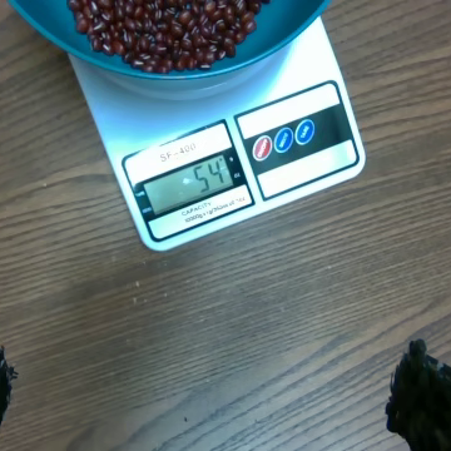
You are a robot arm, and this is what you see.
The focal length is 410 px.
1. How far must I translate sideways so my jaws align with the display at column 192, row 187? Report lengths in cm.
0.9 to the left
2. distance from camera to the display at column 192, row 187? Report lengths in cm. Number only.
25.0
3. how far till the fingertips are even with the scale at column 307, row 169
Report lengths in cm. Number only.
17.6
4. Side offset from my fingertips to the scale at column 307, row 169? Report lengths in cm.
6.3 to the right
